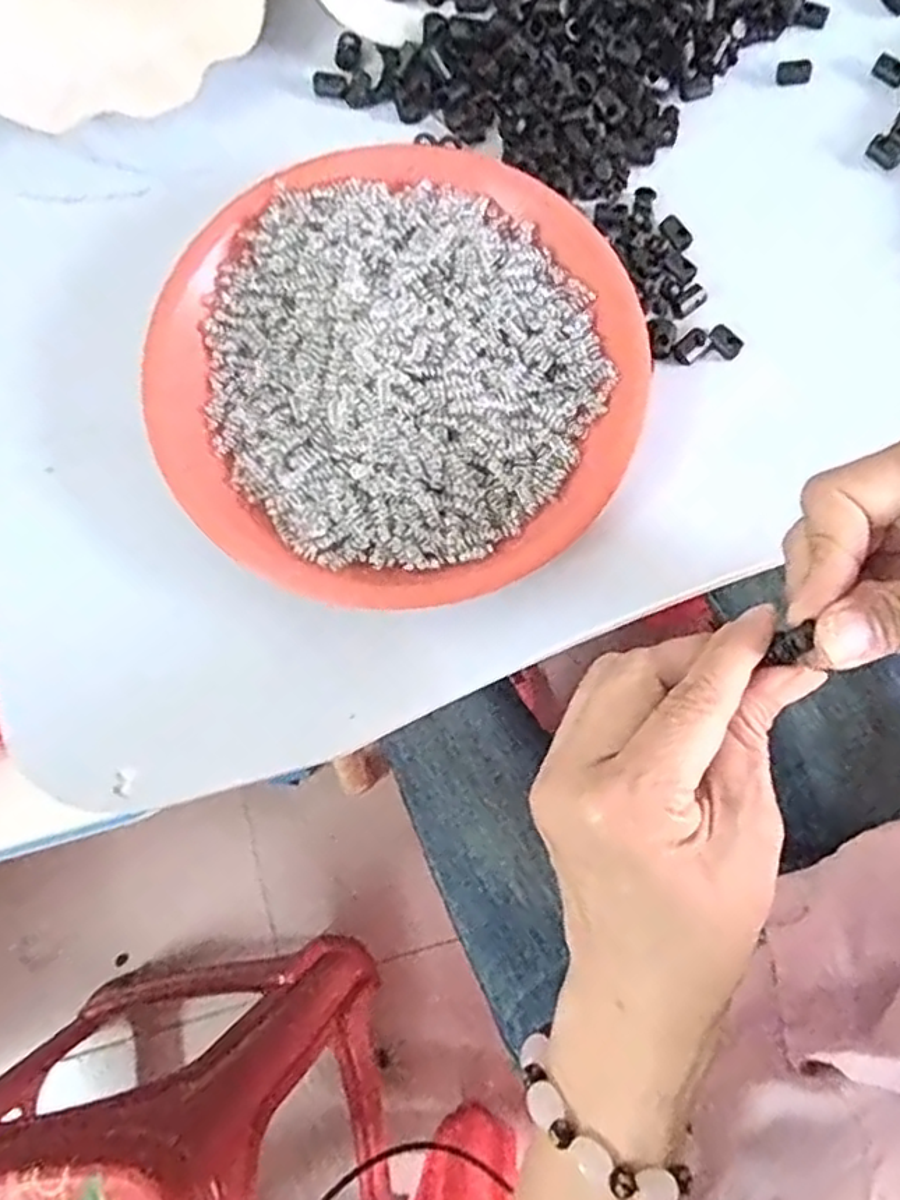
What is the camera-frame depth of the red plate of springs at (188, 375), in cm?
33.2
